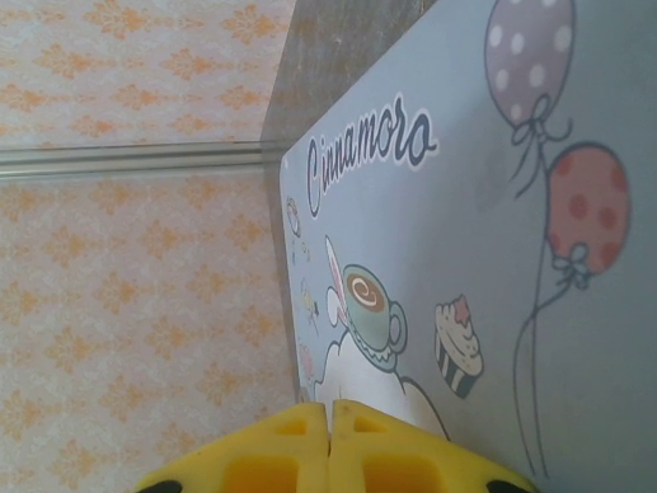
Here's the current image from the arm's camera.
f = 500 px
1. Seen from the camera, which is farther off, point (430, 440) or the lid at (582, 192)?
Point (430, 440)
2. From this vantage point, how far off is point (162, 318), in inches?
27 in
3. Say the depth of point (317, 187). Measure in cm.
14 cm
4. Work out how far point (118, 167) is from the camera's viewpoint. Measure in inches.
28 in
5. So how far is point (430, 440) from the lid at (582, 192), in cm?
4 cm
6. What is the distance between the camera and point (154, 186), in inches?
29 in
